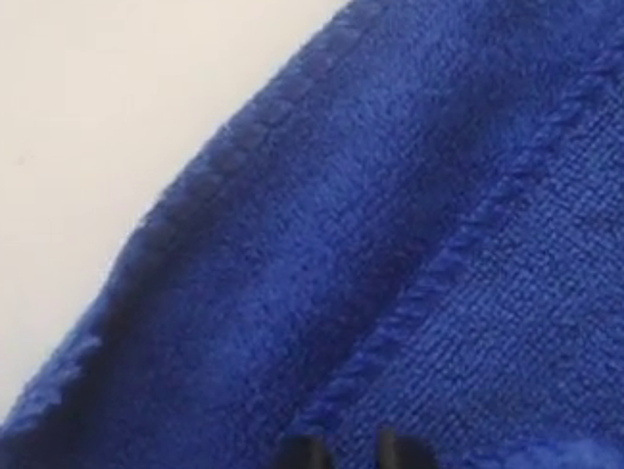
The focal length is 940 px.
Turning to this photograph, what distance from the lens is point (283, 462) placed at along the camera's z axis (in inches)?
4.23

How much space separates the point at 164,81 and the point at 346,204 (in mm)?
43

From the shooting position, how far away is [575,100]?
133 millimetres

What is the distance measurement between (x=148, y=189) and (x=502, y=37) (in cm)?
6.0

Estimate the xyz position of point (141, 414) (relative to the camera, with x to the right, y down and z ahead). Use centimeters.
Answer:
(-2.3, 2.5, 12.9)

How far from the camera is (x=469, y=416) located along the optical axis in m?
0.13

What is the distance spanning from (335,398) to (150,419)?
0.03m

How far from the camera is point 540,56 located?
13.5 centimetres

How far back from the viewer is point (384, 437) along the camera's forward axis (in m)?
0.12

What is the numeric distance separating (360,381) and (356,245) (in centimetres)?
1.8

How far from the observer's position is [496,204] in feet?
0.43

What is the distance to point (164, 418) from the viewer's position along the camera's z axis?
0.423 ft

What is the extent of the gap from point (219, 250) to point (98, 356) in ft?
0.07

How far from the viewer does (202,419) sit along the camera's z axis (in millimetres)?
128

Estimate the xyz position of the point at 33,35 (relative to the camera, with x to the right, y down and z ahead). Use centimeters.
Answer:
(-4.5, -3.2, 15.6)

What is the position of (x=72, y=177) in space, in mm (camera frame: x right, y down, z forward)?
(-39, -9, 154)

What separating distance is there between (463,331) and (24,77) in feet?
0.27

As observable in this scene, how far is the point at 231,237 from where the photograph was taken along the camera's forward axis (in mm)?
131
